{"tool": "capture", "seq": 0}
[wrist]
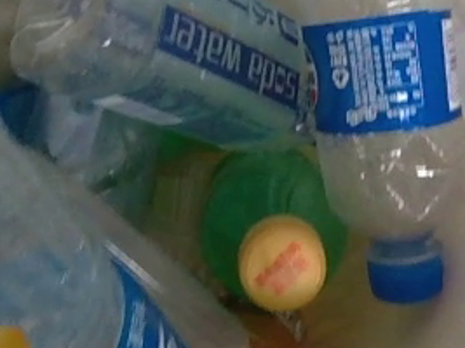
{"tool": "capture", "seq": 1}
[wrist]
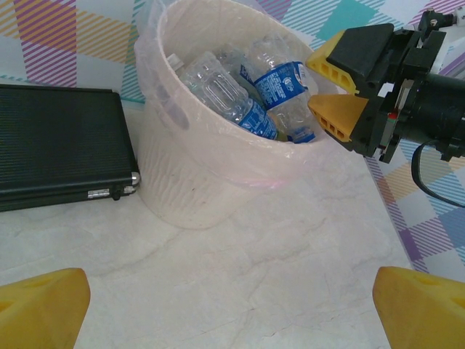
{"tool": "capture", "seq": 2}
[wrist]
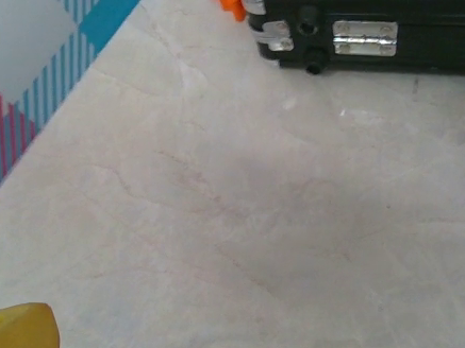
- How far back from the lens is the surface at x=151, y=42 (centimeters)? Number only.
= 30.7
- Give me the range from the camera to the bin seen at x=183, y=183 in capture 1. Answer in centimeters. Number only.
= 39.5
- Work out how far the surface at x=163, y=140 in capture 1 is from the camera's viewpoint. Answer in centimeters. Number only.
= 36.0
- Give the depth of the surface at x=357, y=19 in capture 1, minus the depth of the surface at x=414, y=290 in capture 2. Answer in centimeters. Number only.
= 38.0
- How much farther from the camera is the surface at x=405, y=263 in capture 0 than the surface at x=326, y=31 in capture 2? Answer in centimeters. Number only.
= 4.8
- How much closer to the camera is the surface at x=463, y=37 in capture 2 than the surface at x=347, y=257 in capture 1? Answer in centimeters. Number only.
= 45.9
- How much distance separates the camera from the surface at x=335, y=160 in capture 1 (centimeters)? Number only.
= 82.1
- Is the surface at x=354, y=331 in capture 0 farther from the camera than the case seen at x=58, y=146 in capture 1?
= No
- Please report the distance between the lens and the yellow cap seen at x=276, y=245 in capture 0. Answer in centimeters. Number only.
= 23.4
